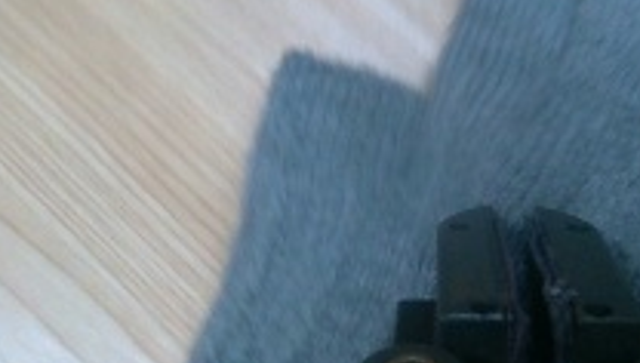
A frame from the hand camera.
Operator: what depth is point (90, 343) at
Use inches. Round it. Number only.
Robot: 5
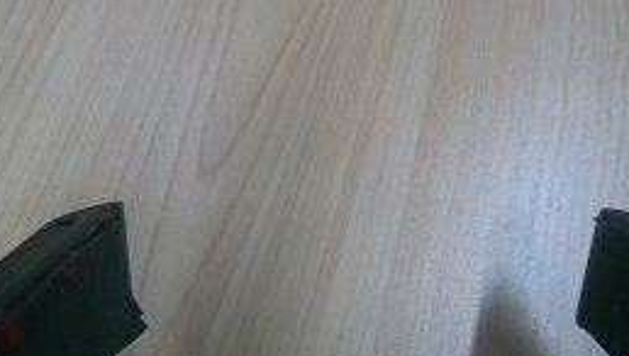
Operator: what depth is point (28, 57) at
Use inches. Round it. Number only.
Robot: 6
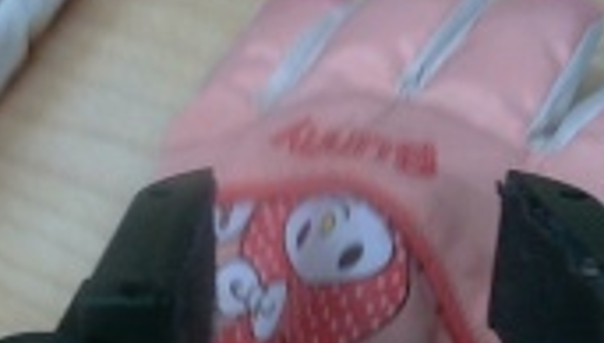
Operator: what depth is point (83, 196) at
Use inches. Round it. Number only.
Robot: 7
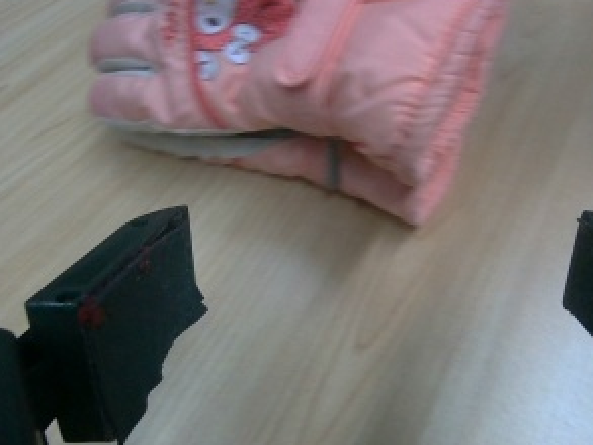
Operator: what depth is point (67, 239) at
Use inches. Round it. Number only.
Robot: 9
